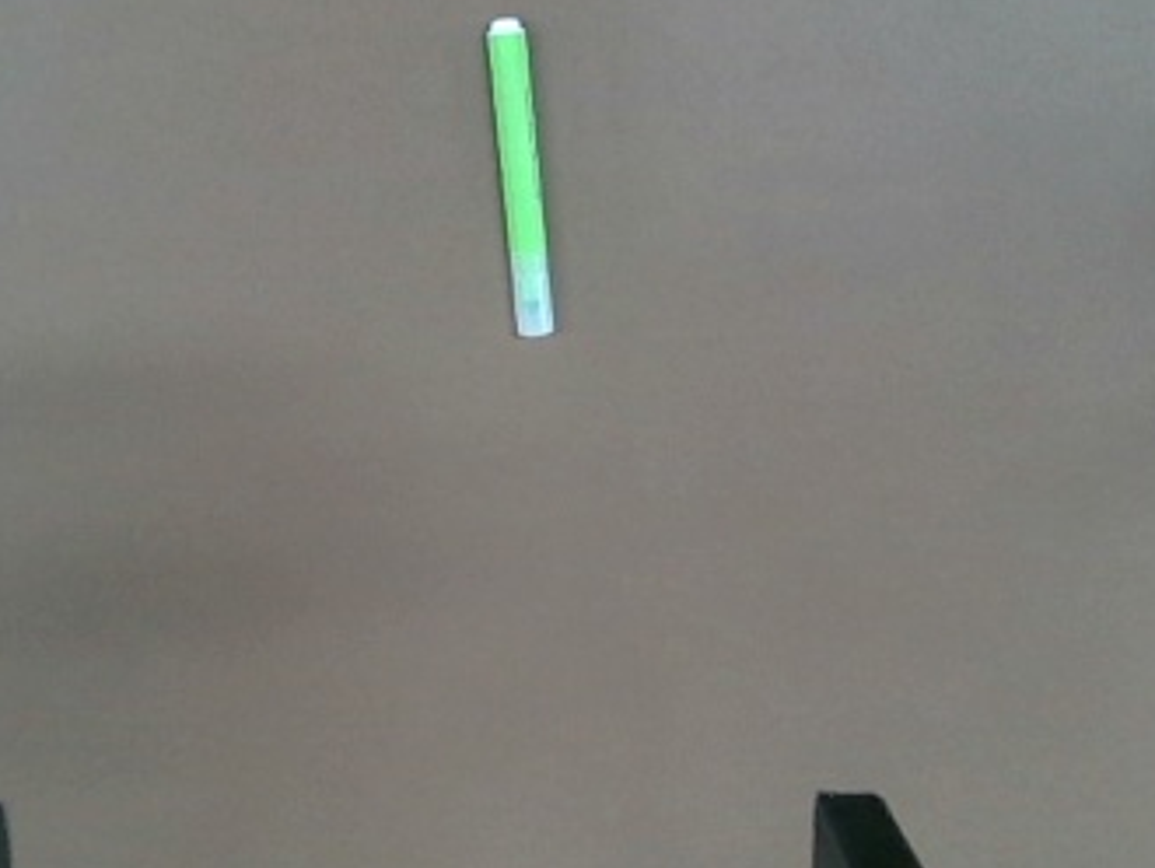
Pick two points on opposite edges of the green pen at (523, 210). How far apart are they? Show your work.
True span ≈ 13.5 cm
Opposite edges: (504, 18), (537, 339)
Apparent span = √((537 − 504)² + (339 − 18)²) = 323 px
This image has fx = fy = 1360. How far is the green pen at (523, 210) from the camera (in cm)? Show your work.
Depth = focal length × true span / apparent span = 1360 × 13.5 / 323 = 56.8 cm
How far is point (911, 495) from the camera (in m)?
0.595
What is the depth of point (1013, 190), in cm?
57.2
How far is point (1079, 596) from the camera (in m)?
0.603
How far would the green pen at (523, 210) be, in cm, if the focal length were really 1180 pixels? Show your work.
Depth = focal length × true span / apparent span = 1180 × 13.5 / 323 = 49.3 cm
